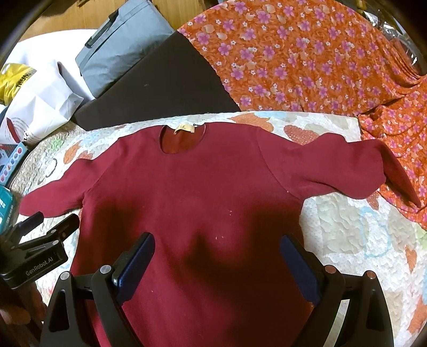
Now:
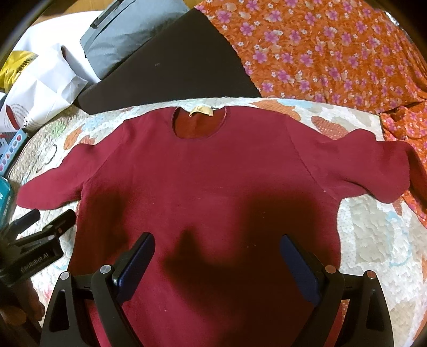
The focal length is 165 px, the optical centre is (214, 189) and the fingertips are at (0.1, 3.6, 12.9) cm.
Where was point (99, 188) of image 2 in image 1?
[98, 196]
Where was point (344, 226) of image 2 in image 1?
[310, 221]
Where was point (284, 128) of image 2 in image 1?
[254, 140]
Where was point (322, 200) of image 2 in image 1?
[285, 200]
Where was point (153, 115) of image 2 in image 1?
[143, 133]
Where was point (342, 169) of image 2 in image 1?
[307, 171]
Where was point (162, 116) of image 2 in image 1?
[151, 134]
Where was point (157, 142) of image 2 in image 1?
[147, 158]
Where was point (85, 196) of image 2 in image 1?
[86, 204]
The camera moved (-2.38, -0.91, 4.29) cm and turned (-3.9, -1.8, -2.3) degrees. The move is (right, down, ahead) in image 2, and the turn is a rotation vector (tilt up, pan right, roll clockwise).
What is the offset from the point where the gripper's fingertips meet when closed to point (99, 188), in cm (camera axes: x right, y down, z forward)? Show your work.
Same point in image 1: (98, 196)
Lens distortion: too large to triangulate
Depth by eye ~ 21.0 cm
Right of the camera ~ -17.9 cm
Down from the camera ~ -0.2 cm
Offset = (right, down, depth) - fingertips = (-17.9, -0.2, 21.0) - (0.1, 3.6, 12.9) = (-18.0, -3.8, 8.1) cm
If I closed now, would that point be between the fingertips? no
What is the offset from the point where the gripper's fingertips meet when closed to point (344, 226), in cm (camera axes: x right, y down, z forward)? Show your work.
Same point in image 1: (310, 221)
Lens distortion: too large to triangulate
Depth by eye ~ 15.5 cm
Right of the camera ~ 16.3 cm
Down from the camera ~ 4.6 cm
Offset = (right, down, depth) - fingertips = (16.3, 4.6, 15.5) - (0.1, 3.6, 12.9) = (16.2, 1.0, 2.6) cm
If I closed now, would that point be between the fingertips? no
